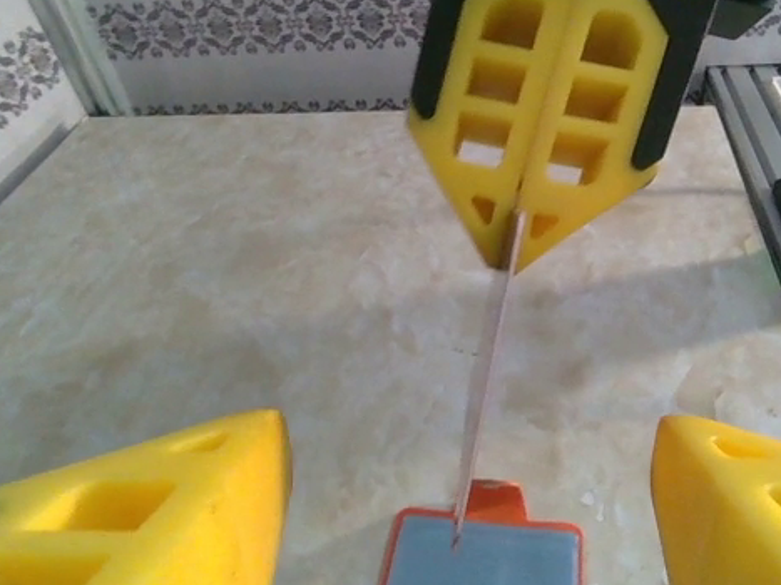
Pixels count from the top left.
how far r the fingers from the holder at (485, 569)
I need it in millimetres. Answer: Close to 282mm.
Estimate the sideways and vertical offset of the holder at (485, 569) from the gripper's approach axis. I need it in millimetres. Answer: Shift 8mm to the right and 239mm down.
